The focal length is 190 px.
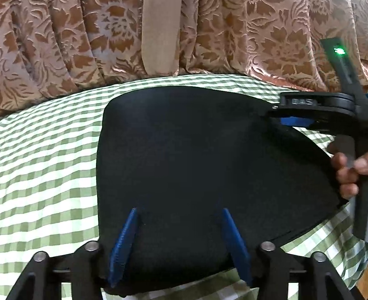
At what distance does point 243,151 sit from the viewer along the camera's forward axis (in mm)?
182

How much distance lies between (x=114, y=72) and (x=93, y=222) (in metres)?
0.40

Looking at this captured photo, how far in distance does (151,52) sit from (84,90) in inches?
8.07

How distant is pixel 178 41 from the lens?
1.396ft

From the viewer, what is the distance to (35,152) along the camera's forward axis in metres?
0.24

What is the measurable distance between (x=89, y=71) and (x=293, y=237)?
50.7 centimetres

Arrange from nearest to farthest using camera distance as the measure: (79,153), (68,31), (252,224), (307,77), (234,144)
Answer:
(252,224), (234,144), (79,153), (68,31), (307,77)

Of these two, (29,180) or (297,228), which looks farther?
(29,180)

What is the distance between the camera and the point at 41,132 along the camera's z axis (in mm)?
290

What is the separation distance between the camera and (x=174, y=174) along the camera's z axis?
0.15m

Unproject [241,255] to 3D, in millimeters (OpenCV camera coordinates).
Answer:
(27, 48, 72)

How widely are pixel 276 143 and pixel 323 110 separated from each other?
7.1 cm

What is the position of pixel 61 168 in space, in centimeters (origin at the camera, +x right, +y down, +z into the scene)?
(-17.4, 2.3, 22.2)

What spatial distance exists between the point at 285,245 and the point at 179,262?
127mm

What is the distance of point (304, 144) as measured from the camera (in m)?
0.21

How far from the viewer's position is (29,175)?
20.9 centimetres

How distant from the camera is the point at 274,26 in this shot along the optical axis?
0.40 metres

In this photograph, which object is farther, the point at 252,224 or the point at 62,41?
the point at 62,41

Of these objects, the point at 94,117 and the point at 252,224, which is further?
the point at 94,117

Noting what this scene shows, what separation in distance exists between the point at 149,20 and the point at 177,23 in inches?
2.79

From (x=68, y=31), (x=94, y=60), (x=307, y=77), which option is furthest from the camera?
(x=307, y=77)

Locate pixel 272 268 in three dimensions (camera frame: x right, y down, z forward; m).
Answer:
(0.035, 0.045, 0.055)

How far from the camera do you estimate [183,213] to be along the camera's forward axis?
12.7 cm
